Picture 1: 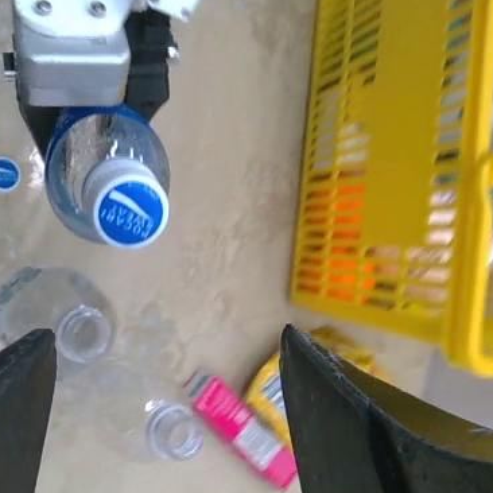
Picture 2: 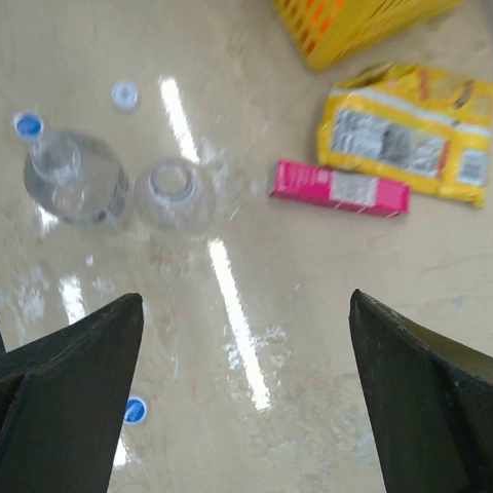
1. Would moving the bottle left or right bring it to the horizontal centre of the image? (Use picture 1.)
right
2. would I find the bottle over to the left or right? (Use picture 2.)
left
